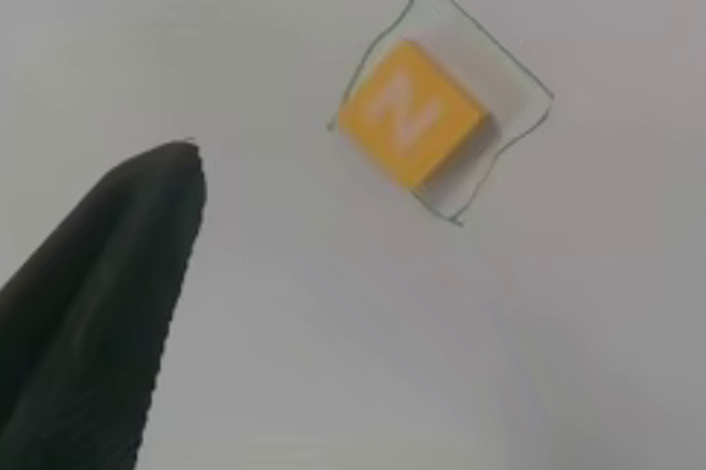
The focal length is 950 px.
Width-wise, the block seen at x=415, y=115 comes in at 3.2 centimeters.
